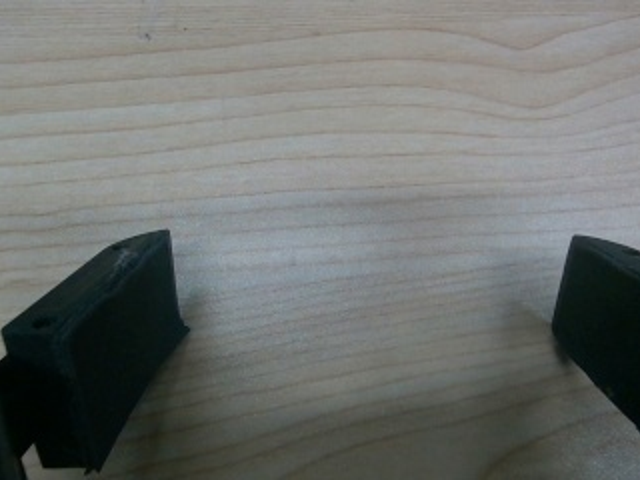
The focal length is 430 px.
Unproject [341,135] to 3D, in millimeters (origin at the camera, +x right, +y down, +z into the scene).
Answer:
(6, -29, 120)

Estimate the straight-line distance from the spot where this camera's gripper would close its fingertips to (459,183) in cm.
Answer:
3.3

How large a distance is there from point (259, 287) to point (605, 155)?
100mm

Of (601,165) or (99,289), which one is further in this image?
(601,165)

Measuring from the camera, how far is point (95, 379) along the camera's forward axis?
0.065m

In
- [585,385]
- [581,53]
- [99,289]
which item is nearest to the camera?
[99,289]

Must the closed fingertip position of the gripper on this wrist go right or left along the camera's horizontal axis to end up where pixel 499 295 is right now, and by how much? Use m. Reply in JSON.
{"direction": "right", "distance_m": 0.030}

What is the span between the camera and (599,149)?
119 mm

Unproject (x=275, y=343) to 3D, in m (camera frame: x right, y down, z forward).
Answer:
(-0.010, 0.023, 0.095)

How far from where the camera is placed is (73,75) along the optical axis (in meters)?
0.130

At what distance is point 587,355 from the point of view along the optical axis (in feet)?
0.262

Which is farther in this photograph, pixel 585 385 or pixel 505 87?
pixel 505 87

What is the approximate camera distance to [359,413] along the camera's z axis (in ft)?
0.292

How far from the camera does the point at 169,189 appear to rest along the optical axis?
0.112 metres

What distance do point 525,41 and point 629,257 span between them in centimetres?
9.4

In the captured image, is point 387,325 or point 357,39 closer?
point 387,325

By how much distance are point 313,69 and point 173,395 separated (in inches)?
3.85

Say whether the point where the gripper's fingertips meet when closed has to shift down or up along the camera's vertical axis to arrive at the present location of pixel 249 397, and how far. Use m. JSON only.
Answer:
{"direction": "down", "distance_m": 0.026}

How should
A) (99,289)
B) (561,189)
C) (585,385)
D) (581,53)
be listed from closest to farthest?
(99,289) < (585,385) < (561,189) < (581,53)

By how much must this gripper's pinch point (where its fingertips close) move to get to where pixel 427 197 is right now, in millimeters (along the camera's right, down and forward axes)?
(16, -18, -1)

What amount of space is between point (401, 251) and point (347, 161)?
2.9 centimetres

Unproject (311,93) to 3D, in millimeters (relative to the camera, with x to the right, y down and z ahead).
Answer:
(-3, -43, 127)

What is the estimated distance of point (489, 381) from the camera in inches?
3.61

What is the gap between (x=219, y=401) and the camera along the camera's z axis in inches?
3.54

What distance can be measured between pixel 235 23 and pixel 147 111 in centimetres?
4.3

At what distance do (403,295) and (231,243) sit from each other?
0.141 ft

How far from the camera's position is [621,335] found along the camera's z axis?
0.226ft
